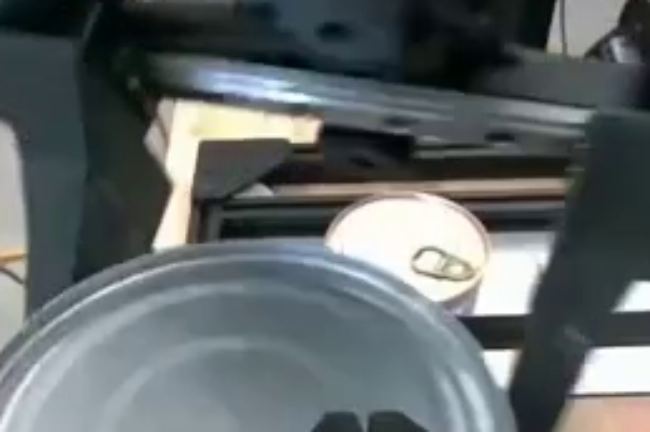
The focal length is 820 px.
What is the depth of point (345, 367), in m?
0.128
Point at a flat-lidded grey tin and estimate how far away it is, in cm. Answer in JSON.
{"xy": [174, 370], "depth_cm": 13.0}
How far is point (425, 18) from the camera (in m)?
0.144
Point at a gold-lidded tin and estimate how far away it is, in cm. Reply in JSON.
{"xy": [410, 232], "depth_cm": 43.0}
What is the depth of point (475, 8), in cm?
14.6
